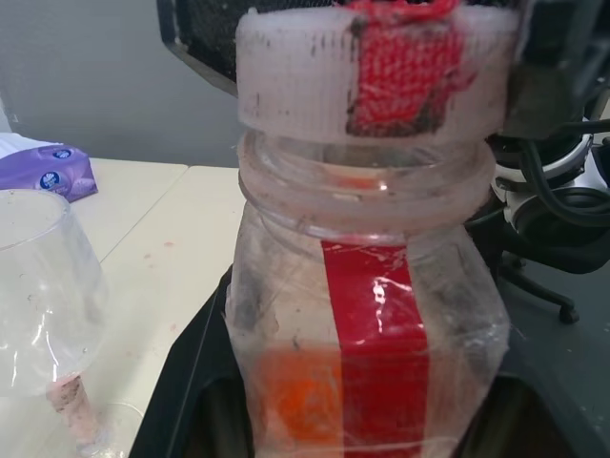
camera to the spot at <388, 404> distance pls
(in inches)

It's roughly 2.4 inches from the lens.

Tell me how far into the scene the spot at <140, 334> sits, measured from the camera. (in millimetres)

Maybe 334 millimetres.

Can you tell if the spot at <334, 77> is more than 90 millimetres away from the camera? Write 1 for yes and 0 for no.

0

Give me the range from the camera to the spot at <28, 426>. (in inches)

About 10.3 inches.

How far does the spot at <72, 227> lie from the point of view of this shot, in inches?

The spot at <72, 227> sits about 6.9 inches away.

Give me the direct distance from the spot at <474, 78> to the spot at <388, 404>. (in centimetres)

Close to 5.6 centimetres.

